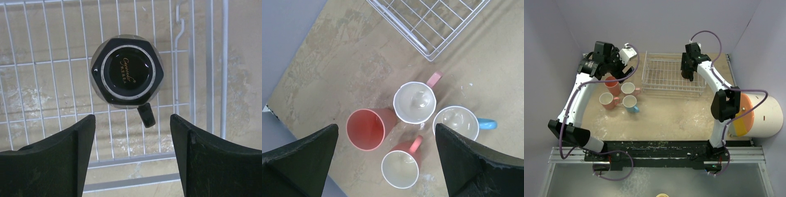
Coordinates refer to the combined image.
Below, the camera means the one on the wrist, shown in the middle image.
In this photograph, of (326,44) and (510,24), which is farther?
(326,44)

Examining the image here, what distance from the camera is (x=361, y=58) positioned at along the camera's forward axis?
46.9 centimetres

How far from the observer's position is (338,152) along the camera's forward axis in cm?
50.7

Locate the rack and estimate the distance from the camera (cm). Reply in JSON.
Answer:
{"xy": [427, 52], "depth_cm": 40.8}

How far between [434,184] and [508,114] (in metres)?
0.251

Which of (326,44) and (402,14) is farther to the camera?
(326,44)

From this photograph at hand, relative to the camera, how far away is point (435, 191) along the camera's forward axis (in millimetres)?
425

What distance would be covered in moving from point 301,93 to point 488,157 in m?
0.583

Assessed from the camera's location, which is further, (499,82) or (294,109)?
(294,109)

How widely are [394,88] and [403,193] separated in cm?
29.2

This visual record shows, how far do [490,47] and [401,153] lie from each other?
1.119ft

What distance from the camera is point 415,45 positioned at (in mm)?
421

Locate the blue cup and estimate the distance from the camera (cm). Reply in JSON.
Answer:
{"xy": [455, 123], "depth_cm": 40.2}

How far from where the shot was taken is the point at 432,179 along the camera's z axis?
0.426 meters

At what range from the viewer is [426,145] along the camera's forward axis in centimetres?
42.6

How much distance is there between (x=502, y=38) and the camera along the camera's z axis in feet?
1.195

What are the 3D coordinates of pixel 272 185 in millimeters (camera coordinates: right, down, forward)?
(-51, 37, 69)

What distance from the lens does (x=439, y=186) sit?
16.60 inches

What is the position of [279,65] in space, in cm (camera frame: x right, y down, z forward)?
(-36.9, -10.8, 53.3)
